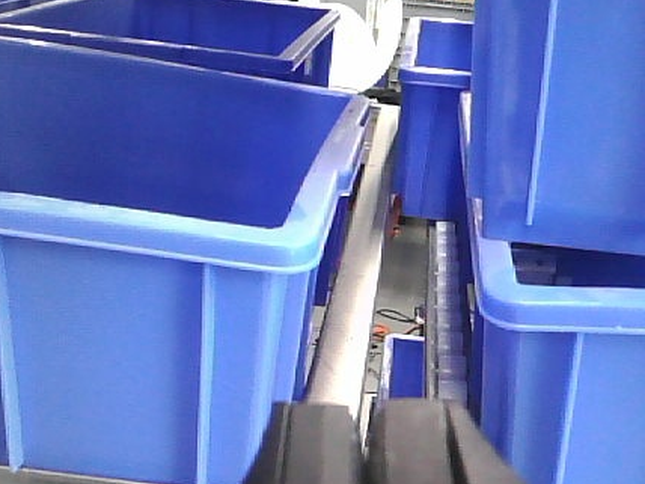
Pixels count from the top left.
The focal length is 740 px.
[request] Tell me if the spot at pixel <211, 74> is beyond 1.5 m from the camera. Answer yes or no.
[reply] No.
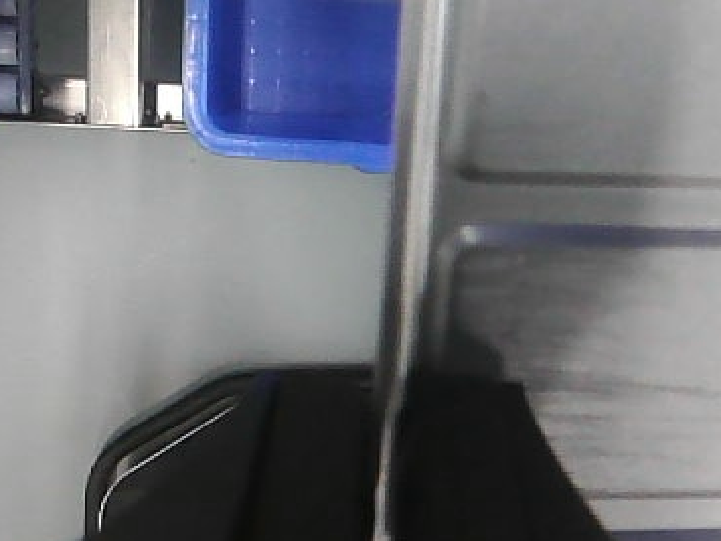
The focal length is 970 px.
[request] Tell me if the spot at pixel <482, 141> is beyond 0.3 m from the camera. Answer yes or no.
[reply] No.
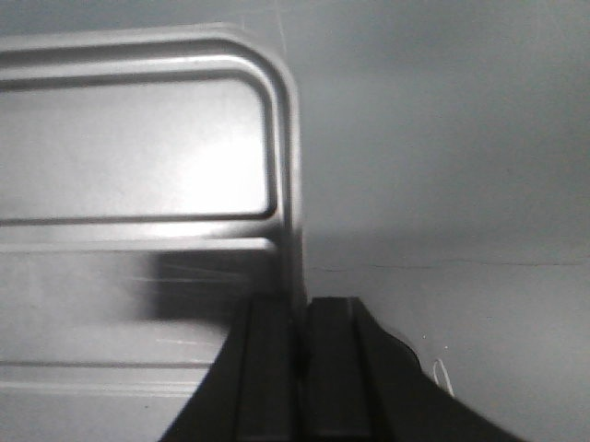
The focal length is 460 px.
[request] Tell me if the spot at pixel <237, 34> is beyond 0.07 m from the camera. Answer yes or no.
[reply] Yes.
